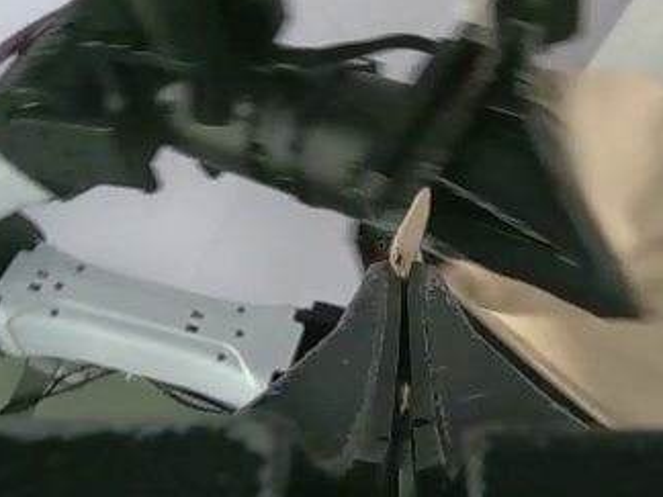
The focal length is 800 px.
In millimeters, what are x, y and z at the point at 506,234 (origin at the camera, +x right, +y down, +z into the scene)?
(58, -5, 263)

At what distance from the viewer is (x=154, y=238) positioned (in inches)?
33.26

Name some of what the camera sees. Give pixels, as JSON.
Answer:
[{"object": "fabric", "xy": [408, 236]}]

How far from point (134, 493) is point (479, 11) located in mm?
287

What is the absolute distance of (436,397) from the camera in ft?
0.280

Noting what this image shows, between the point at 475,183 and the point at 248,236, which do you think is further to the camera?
the point at 248,236

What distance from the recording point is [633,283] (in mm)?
249

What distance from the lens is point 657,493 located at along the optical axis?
3.2 centimetres

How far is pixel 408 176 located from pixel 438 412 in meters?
0.197

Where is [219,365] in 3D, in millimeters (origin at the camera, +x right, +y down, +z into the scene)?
(-69, 70, 505)

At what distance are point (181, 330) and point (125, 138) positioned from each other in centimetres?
21.2

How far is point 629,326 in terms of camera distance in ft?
0.800

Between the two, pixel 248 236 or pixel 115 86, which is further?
pixel 248 236

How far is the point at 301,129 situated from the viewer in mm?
294

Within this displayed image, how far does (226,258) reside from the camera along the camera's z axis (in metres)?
0.854

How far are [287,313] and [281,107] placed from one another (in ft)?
0.856

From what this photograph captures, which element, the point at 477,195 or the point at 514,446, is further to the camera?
the point at 477,195

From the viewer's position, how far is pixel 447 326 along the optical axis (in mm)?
108
